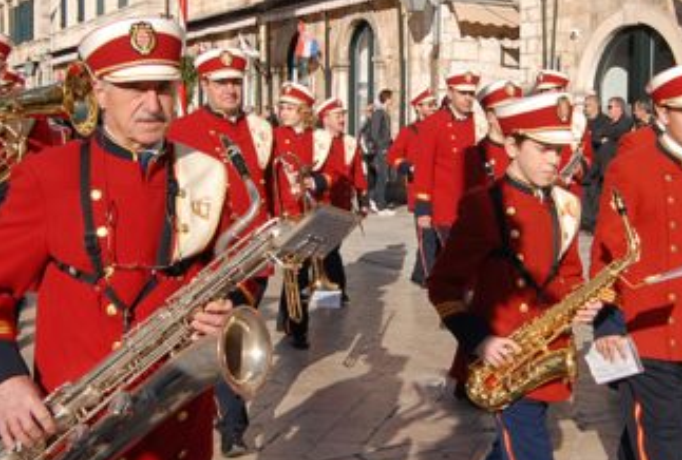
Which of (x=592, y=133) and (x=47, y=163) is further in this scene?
(x=592, y=133)

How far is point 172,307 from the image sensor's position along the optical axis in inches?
112

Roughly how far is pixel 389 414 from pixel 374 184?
12.9 metres

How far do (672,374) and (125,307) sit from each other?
237 centimetres

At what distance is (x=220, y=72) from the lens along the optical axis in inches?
262

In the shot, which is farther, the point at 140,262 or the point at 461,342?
the point at 461,342

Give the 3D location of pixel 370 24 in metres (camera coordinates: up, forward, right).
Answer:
(4.01, 20.36, 0.58)

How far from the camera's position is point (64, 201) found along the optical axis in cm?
291

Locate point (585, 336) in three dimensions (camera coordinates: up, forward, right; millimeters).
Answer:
(-843, 8347, 1949)

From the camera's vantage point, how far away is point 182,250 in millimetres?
3001

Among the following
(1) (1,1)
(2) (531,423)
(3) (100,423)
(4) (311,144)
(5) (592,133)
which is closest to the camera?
(3) (100,423)

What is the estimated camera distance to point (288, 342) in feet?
27.6

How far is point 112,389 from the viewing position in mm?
2774

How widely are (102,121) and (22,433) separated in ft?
2.85

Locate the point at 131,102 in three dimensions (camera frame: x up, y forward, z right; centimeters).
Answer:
(35, 293, -57)

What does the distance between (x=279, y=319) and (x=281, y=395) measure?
2.02 metres

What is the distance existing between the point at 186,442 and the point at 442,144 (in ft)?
20.2

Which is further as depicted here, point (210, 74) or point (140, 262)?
point (210, 74)

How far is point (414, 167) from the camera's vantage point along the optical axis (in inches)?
377

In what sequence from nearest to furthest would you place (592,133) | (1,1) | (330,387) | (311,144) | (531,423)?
1. (531,423)
2. (330,387)
3. (311,144)
4. (592,133)
5. (1,1)

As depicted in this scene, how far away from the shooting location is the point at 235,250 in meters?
2.98

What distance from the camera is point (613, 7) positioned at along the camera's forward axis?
45.8 ft

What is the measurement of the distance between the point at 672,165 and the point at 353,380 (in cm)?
350
